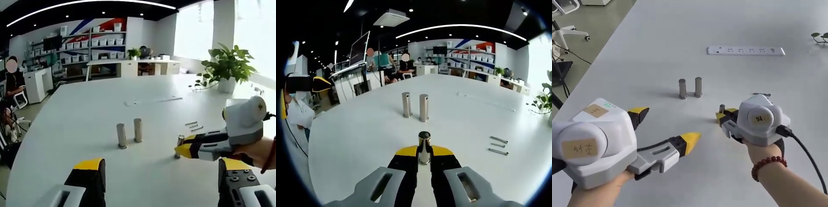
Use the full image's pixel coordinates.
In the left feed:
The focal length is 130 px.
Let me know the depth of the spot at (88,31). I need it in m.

Roughly 4.451 metres

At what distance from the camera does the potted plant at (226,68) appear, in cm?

Roughly 66.1 centimetres

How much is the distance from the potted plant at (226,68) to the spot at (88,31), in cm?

Roughly 541.4 centimetres

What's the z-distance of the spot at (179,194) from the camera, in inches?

Roughly 7.2 inches

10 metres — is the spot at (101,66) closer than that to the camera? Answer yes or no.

Yes

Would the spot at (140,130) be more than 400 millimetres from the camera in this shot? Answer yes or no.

No

